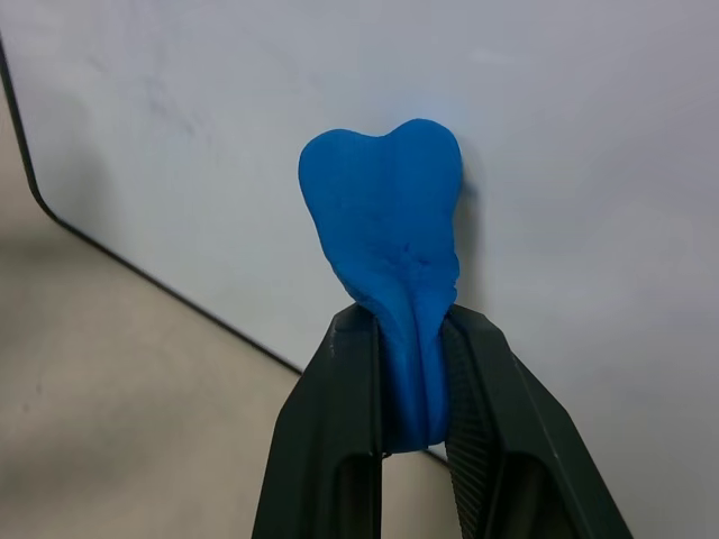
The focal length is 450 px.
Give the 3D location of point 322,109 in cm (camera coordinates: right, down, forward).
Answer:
(-0.8, -4.1, 11.4)

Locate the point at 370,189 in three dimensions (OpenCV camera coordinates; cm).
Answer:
(0.3, -1.7, 9.4)

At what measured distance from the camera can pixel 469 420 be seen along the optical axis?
0.067 meters

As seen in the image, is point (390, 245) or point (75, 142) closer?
point (390, 245)

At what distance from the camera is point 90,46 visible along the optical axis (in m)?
0.130

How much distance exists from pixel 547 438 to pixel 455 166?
58 millimetres

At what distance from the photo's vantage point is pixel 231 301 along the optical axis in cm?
17.9

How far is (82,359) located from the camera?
16.8cm

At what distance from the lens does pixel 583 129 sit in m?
0.090

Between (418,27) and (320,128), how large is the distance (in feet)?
0.114

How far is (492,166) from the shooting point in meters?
0.104

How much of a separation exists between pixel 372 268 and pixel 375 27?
0.055 metres

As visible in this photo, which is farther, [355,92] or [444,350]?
[355,92]

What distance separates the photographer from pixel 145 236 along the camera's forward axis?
0.177m

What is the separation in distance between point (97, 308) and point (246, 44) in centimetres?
12.8

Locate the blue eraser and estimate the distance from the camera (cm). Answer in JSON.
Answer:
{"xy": [388, 226], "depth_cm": 9.2}

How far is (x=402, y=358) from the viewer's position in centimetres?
7.8
